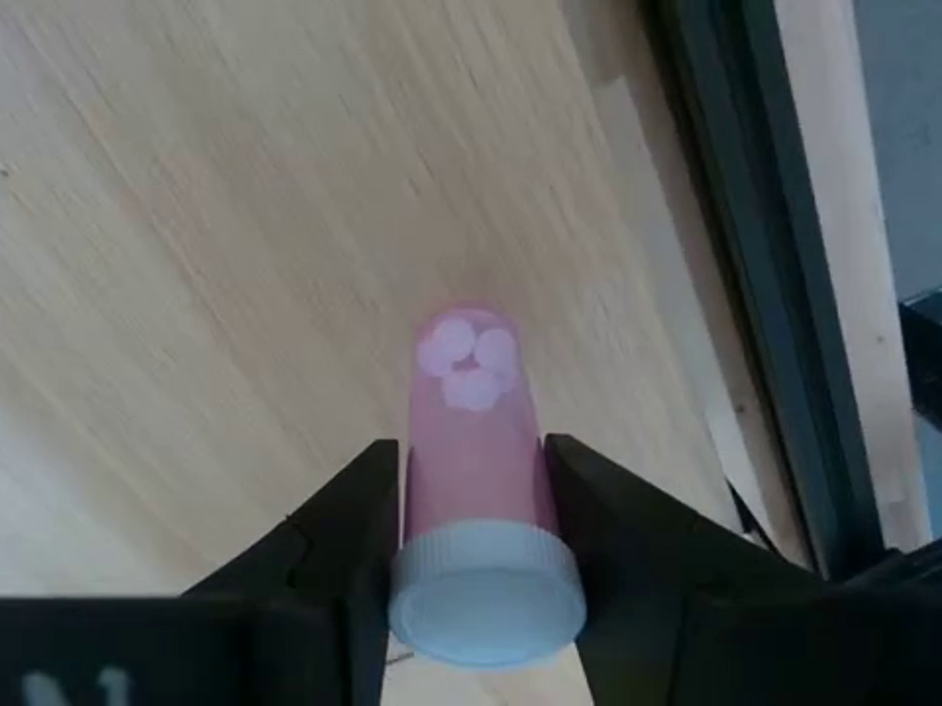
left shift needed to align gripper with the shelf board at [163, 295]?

yes

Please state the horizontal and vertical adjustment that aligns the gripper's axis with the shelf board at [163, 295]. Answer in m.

Go 0.060 m left and 0.022 m up.

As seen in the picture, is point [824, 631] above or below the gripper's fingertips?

Point [824, 631] appears below the gripper's fingertips in the picture.

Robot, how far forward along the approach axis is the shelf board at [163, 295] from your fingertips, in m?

Around 0.030 m forward.

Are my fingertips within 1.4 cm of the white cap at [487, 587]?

no

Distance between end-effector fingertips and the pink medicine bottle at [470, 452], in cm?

roughly 1.6 cm

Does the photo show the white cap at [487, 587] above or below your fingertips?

In the photo, the white cap at [487, 587] is below the fingertips.

